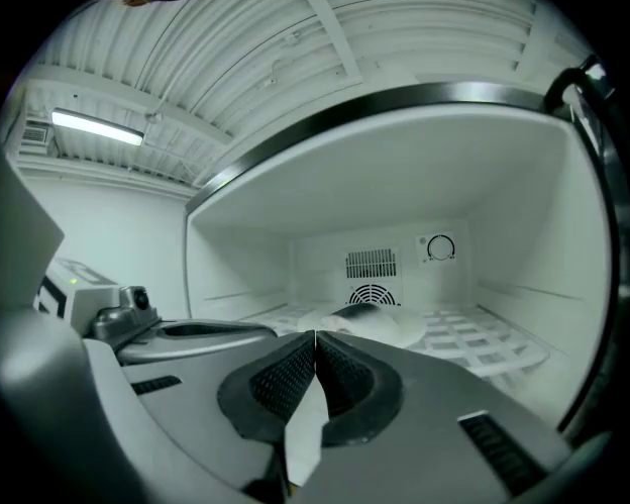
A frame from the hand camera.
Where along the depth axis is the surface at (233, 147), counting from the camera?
2238 mm.

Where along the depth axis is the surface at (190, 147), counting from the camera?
2185 mm.

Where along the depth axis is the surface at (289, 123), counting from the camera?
1947 mm.

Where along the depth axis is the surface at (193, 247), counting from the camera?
266 mm.

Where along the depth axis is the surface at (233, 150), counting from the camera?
2310 mm.

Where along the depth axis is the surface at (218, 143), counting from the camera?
2091 mm.

